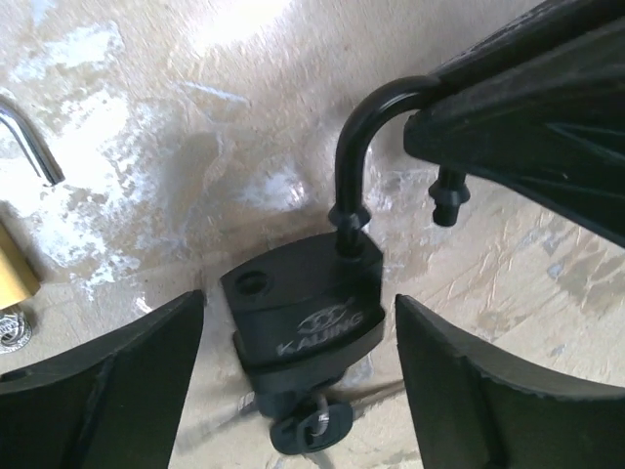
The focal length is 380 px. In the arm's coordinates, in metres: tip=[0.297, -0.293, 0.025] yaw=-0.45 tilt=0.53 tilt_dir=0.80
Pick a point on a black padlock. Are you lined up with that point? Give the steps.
Black padlock: at (293, 315)
Where the gripper would land: (297, 300)
Error right in the picture ~ -0.005 m
Error up in the picture ~ 0.010 m (measured parallel to the ground, though from here the point appears below the landing spot)
Picture right, in the arm's axes = (cos(yaw), sin(yaw)) = (cos(-0.45), sin(-0.45)) = (0.900, -0.435)
Picture up, in the arm's axes = (-sin(yaw), cos(yaw)) = (0.435, 0.900)
Move = error right * picture right + error up * picture up = -0.005 * (0.900, -0.435) + 0.010 * (0.435, 0.900) = (0.000, 0.011) m
Goal = tip + move = (0.297, -0.293) + (0.000, 0.011) = (0.297, -0.282) m
Length of the move = sqrt(0.000**2 + 0.011**2) = 0.011 m
Lined up (within 0.02 m)? 0.011 < 0.02, so yes
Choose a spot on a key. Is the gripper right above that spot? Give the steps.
Key: at (311, 427)
Where the gripper would land: (297, 300)
Error right in the picture ~ 0.006 m
Error up in the picture ~ -0.067 m
Picture right, in the arm's axes = (cos(yaw), sin(yaw)) = (cos(-0.45), sin(-0.45)) = (0.900, -0.435)
Picture up, in the arm's axes = (-sin(yaw), cos(yaw)) = (0.435, 0.900)
Move = error right * picture right + error up * picture up = 0.006 * (0.900, -0.435) + (-0.067) * (0.435, 0.900) = (-0.024, -0.063) m
Goal = tip + move = (0.297, -0.293) + (-0.024, -0.063) = (0.273, -0.356) m
Length of the move = sqrt((-0.024)**2 + (-0.063)**2) = 0.067 m
Lined up (within 0.02 m)? 0.067 >= 0.02, so no
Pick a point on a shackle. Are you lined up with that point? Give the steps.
Shackle: at (362, 122)
Where the gripper would land: (297, 300)
Error right in the picture ~ 0.014 m
Error up in the picture ~ 0.068 m
Picture right, in the arm's axes = (cos(yaw), sin(yaw)) = (cos(-0.45), sin(-0.45)) = (0.900, -0.435)
Picture up, in the arm's axes = (-sin(yaw), cos(yaw)) = (0.435, 0.900)
Move = error right * picture right + error up * picture up = 0.014 * (0.900, -0.435) + 0.068 * (0.435, 0.900) = (0.042, 0.055) m
Goal = tip + move = (0.297, -0.293) + (0.042, 0.055) = (0.339, -0.238) m
Length of the move = sqrt(0.042**2 + 0.055**2) = 0.069 m
Lined up (within 0.02 m)? 0.069 >= 0.02, so no
